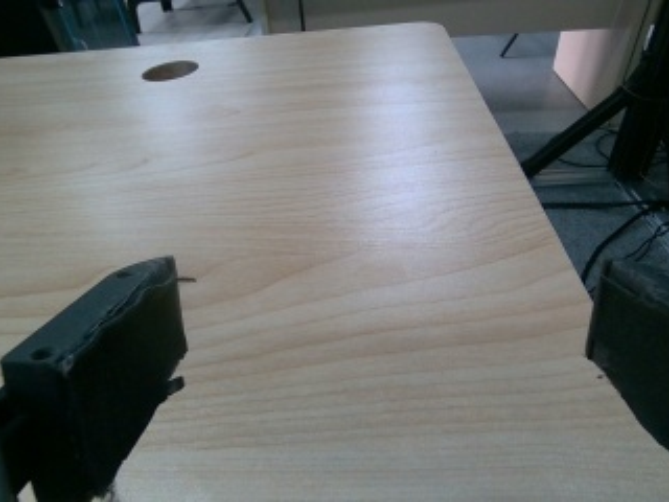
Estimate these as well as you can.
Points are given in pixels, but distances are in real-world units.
Distance from the spot at pixel (281, 423) to the spot at pixel (191, 191)? 15.1 cm
Is the spot at pixel (642, 256) more in the foreground than the spot at pixel (659, 404)? nope
Looking at this photo, what's the depth of the spot at pixel (65, 461)? 6.3 cm
Which has the larger depth value, the spot at pixel (281, 423) or the spot at pixel (191, 191)? the spot at pixel (191, 191)
Is the spot at pixel (51, 38) at a shallower depth than the spot at pixel (49, 314)? nope
How far are the spot at pixel (65, 461) and the spot at pixel (51, 38) from each other? 170.5 cm
Calculate the distance from the spot at pixel (659, 404) to the spot at pixel (49, 314). 20.3 cm
